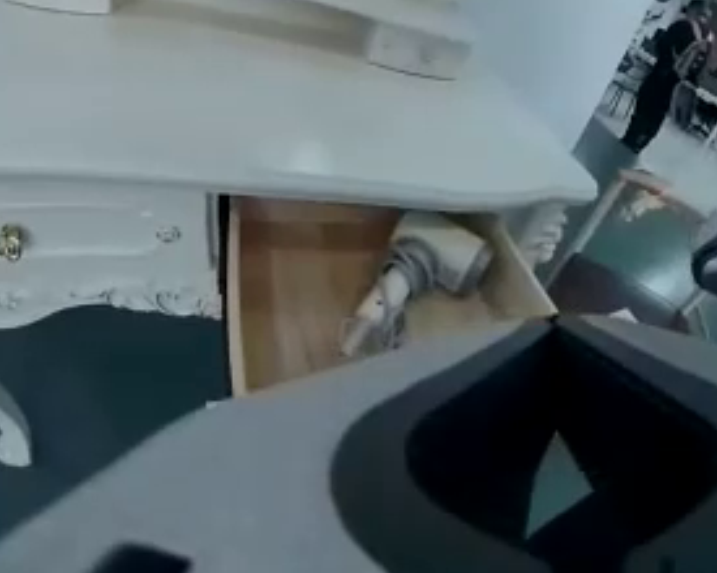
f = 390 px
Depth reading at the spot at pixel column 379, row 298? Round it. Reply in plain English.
Maybe 0.42 meters.

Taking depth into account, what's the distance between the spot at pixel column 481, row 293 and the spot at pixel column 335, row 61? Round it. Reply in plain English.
Roughly 0.40 meters in a straight line.

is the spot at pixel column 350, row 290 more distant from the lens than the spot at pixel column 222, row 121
yep

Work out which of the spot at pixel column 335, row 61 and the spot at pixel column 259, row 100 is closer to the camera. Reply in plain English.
It's the spot at pixel column 259, row 100.

